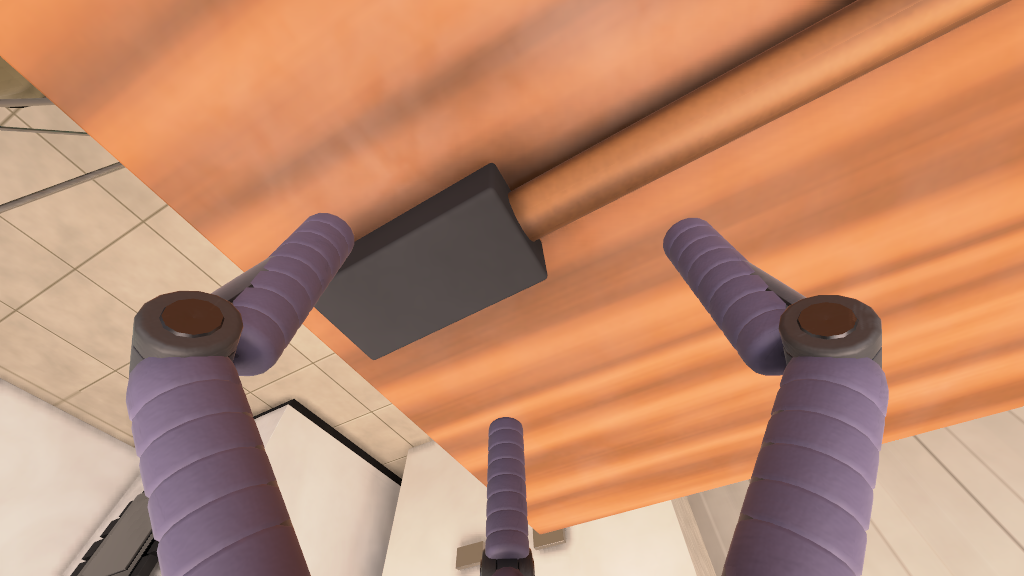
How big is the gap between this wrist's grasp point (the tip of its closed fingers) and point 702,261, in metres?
0.060

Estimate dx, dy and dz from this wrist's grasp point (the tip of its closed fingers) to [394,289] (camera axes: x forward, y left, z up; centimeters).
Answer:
(2.8, 4.5, 0.8)

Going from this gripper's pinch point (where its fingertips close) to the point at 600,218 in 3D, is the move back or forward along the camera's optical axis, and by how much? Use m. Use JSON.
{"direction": "forward", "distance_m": 0.045}

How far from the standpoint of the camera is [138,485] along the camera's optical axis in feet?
5.440

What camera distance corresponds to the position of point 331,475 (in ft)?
5.171

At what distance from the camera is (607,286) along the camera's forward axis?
0.196 m

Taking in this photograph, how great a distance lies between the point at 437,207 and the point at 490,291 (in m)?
0.038

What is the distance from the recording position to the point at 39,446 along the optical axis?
1.506 meters

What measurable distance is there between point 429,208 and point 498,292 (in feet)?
0.139

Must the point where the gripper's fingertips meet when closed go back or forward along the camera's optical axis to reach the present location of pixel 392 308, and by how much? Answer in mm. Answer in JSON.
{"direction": "forward", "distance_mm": 33}

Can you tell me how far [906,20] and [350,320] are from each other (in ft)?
0.690

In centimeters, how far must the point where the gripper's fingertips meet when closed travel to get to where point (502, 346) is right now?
9.2

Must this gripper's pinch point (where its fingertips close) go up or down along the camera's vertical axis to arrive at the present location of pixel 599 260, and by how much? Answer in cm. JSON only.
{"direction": "up", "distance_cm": 2.1}

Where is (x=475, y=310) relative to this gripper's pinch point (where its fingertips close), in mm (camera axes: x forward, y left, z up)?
(35, 14, -1)

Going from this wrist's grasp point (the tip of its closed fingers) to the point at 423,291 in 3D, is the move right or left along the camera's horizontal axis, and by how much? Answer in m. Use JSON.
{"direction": "left", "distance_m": 0.034}

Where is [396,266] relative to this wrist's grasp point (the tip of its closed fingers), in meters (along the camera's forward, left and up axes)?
(0.022, 0.043, 0.017)

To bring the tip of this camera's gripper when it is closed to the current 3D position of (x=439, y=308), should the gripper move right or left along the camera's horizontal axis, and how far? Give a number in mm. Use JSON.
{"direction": "left", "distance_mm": 29}

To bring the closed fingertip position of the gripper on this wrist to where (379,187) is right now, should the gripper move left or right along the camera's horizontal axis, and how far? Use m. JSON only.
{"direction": "left", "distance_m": 0.054}

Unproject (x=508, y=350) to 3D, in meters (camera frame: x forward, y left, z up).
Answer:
(0.220, 0.002, -0.035)

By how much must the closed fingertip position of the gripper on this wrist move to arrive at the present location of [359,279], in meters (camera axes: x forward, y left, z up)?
(0.025, 0.058, 0.012)
